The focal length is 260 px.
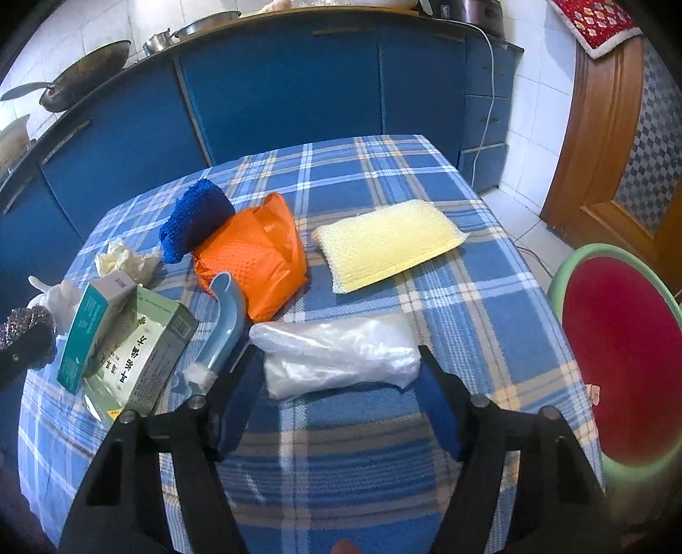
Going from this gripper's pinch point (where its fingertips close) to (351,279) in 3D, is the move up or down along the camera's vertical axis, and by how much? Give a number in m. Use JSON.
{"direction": "up", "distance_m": 0.038}

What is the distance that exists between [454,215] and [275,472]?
209 millimetres

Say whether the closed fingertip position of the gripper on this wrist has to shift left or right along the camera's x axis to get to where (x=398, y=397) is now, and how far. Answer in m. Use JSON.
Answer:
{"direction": "right", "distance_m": 0.027}

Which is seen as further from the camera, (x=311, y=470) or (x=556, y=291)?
(x=556, y=291)

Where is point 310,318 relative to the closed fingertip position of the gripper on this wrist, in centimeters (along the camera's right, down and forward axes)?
(-1.7, -1.6, 1.8)

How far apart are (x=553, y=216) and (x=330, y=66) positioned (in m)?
1.10

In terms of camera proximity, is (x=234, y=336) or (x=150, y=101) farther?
(x=150, y=101)

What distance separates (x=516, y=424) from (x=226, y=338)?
0.450 feet

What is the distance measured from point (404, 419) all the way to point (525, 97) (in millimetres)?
1324

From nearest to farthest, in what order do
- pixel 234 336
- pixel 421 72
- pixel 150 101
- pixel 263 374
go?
pixel 263 374
pixel 234 336
pixel 150 101
pixel 421 72

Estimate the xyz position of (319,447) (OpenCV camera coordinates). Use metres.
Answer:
(-0.008, 0.075, 0.101)

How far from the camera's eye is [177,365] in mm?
136

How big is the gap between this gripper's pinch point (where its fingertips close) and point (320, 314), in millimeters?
28

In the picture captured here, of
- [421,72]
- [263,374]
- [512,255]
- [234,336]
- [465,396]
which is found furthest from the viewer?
[421,72]

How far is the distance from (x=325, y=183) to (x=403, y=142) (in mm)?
136

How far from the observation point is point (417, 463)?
0.295ft

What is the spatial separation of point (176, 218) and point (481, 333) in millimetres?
189

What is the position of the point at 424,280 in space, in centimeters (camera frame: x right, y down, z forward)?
(5.3, -0.1, 15.4)

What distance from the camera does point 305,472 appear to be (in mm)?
94

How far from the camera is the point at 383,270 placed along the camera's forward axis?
0.15 m

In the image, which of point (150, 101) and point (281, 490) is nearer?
point (281, 490)

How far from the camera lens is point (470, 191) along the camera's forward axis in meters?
0.21

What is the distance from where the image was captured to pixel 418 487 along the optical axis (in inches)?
3.25

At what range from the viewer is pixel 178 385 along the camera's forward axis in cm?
11.3

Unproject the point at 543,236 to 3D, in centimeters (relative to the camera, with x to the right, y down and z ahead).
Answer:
(93.3, -20.6, 90.8)

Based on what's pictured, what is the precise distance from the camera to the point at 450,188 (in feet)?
0.71

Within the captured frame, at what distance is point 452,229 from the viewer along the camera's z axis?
6.05 inches
